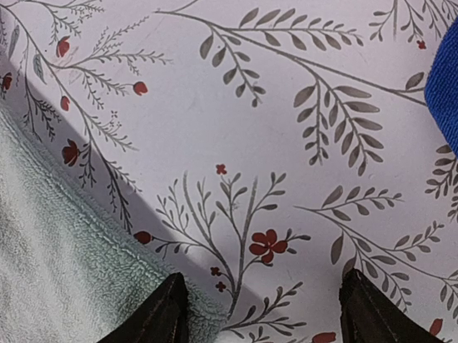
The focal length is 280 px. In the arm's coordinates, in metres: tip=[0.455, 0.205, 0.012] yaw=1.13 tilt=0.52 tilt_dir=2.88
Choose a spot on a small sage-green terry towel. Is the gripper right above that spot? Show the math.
Small sage-green terry towel: at (71, 274)
Spot straight below the gripper: (265, 281)
Error right in the picture ≈ -0.083 m
Error up in the picture ≈ -0.004 m
Picture right, in the arm's axes = (cos(yaw), sin(yaw)) = (cos(1.13), sin(1.13)) = (0.427, 0.904)
Picture up, in the arm's axes = (-sin(yaw), cos(yaw)) = (-0.904, 0.427)
Move = error right × picture right + error up × picture up = -0.083 × (0.427, 0.904) + (-0.004) × (-0.904, 0.427) = (-0.032, -0.077) m
New position = tip + move = (0.455, 0.205) + (-0.032, -0.077) = (0.423, 0.128) m
Distance to move = √((-0.032)² + (-0.077)²) = 0.083 m
Lined up (within 0.02 m)? 0.083 ≥ 0.02, so no
